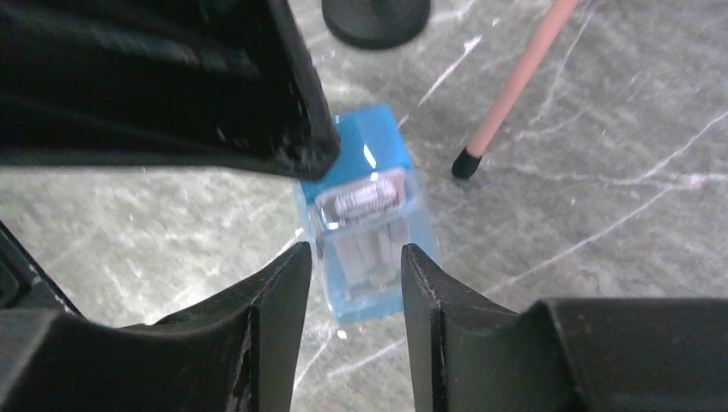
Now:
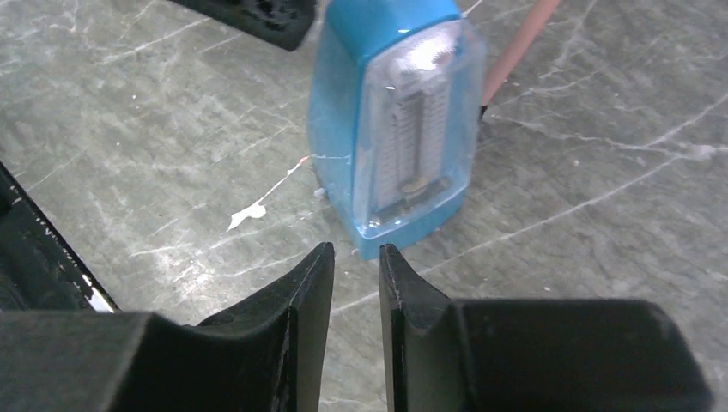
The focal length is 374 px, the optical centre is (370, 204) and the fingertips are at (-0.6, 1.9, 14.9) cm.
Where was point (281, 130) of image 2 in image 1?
[287, 192]
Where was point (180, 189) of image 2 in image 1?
[193, 257]
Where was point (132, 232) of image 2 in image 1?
[149, 303]
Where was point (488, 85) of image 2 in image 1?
[483, 134]
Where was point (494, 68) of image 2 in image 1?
[487, 119]
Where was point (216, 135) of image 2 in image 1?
[225, 201]
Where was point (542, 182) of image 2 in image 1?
[541, 223]
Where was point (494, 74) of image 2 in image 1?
[487, 124]
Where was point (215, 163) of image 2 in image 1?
[226, 229]
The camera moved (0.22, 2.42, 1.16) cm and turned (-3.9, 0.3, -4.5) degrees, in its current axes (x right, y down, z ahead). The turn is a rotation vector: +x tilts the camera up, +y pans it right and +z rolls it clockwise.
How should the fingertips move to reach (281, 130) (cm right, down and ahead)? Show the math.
Same point in image 1: (287, 192)
Lens distortion: small
Corrected for the turn = (287, 192) rotated by (3.9, -0.3, 4.5) degrees = (287, 160)
Parallax in y = 160 − 130 = 30 px
Pixels from centre = 160 − 204 = -44 px
Depth = (focal length × move down − pixels from centre × move ahead) ÷ parallax = (374 × 2.42 − (-44) × 1.16) ÷ 30 = (905.08 − (-51.04)) ÷ 30 = 956.12 ÷ 30 = 31.9 cm
Right of the camera = (x − centre x) × depth ÷ focal length = (281 − 370) × 31.9 ÷ 374 = -7.6 cm
Down from the camera = (y − centre y) × depth ÷ focal length = (130 − 204) × 31.9 ÷ 374 = -6.3 cm
Offset = (right, down, depth) − fingertips = (-7.6, -6.3, 31.9) − (-0.6, 1.9, 14.9) = (-7.0, -8.2, 17.0) cm
Would closing now pinch that exact spot? no
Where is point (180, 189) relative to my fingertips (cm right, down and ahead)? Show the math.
Same point in image 1: (193, 257)
Lens distortion: small
Corrected for the turn = (193, 257) rotated by (3.9, -0.3, 4.5) degrees = (189, 217)
Parallax in y = 217 − 189 = 28 px
Pixels from centre = 217 − 204 = 13 px
Depth = (focal length × move down − pixels from centre × move ahead) ÷ parallax = (374 × 2.42 − 13 × 1.16) ÷ 28 = (905.08 − 15.08) ÷ 28 = 890 ÷ 28 = 31.8 cm
Right of the camera = (x − centre x) × depth ÷ focal length = (180 − 370) × 31.8 ÷ 374 = -16.2 cm
Down from the camera = (y − centre y) × depth ÷ focal length = (189 − 204) × 31.8 ÷ 374 = -1.3 cm
Offset = (right, down, depth) − fingertips = (-16.2, -1.3, 31.8) − (-0.6, 1.9, 14.9) = (-15.6, -3.2, 16.9) cm
Would closing now pinch that exact spot? no
